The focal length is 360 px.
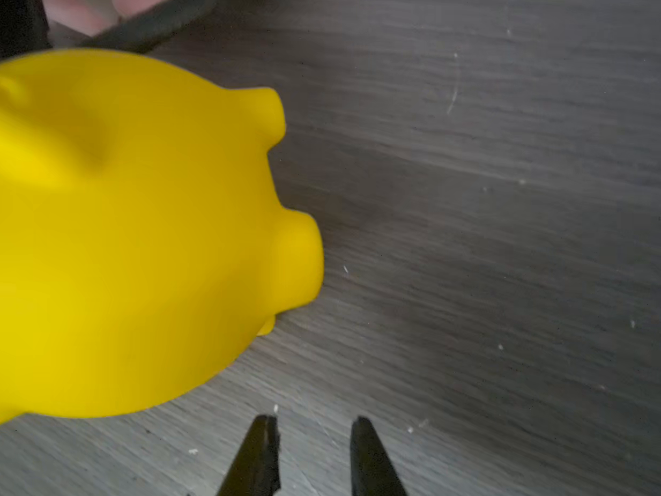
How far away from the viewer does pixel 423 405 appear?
0.469 ft

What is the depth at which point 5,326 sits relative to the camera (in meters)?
0.072

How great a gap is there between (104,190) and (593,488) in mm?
167

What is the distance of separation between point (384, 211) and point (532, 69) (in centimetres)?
8.7

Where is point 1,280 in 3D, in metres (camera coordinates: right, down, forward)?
(-0.064, 0.006, 0.069)

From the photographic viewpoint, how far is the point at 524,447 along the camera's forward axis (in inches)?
5.21

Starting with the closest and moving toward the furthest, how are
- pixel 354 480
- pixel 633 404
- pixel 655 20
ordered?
pixel 354 480
pixel 633 404
pixel 655 20

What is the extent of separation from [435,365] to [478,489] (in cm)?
4.1

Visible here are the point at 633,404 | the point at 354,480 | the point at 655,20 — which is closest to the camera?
the point at 354,480

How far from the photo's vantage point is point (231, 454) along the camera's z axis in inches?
6.26

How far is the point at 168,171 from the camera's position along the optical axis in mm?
78

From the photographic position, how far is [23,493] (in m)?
0.183

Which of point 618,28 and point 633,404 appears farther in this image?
point 618,28

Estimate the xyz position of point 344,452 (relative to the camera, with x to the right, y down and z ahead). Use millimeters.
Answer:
(6, 75, 147)

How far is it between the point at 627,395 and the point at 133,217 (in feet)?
0.527

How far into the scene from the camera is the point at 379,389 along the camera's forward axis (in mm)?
148

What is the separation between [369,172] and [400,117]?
1.13 inches

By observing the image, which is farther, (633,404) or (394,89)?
(394,89)

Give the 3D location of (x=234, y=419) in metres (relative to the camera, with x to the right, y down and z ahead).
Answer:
(-0.042, 0.069, 0.161)

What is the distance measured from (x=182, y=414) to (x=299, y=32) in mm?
188

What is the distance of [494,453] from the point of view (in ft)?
0.440

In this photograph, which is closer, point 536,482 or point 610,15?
point 536,482

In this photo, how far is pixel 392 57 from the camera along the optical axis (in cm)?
17.4
